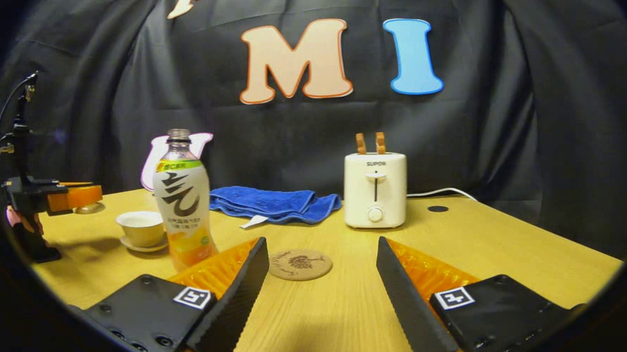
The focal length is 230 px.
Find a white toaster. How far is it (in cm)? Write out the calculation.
Pixel: (375, 174)
Edge pixels: (344, 190), (406, 190)
Size in the image = 406 − 344 = 62 px
Real size ≈ 13.2 cm
Distance = focal length × real size / size in the image = 230 × 13.2 / 62 = 49.0 cm
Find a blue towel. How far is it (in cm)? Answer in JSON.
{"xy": [240, 200], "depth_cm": 59.4}
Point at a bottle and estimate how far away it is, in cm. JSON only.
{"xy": [181, 176], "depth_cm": 20.3}
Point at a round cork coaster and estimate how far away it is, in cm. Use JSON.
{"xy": [296, 264], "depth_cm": 30.1}
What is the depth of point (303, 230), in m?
0.47
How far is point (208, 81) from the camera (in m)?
0.81
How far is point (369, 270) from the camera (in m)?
0.28
